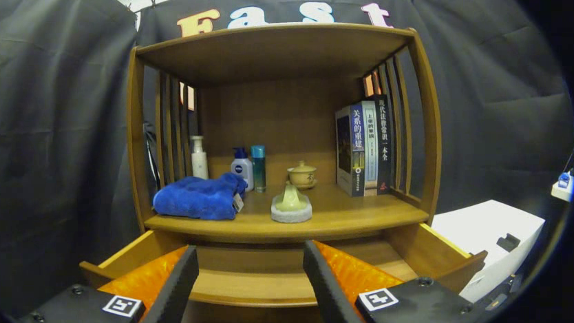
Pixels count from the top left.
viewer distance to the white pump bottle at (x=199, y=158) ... 59.0 centimetres
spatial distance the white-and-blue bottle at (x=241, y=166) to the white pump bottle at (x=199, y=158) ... 12.3 centimetres
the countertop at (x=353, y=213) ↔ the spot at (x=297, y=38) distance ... 39.4 centimetres
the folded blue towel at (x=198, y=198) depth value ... 38.0 centimetres
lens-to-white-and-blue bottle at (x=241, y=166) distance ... 61.0 centimetres
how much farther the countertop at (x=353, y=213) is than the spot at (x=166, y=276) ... 31.4 centimetres
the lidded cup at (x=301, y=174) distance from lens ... 60.5 centimetres
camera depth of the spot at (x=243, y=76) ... 58.4 centimetres
